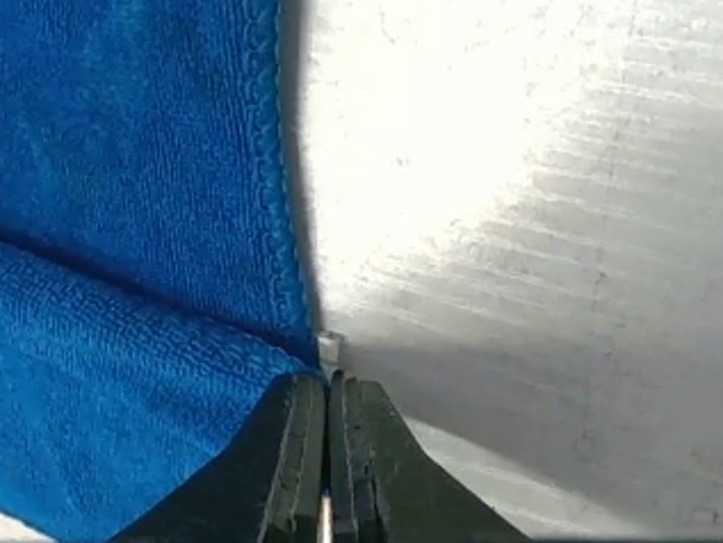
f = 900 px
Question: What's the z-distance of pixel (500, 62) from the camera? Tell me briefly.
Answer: I'd say 4.9 inches.

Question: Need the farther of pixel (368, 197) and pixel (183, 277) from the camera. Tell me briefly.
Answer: The more distant is pixel (183, 277).

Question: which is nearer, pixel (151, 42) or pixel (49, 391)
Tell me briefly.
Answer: Pixel (151, 42) is nearer the lens.

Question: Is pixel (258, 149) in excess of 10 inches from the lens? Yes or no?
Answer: no

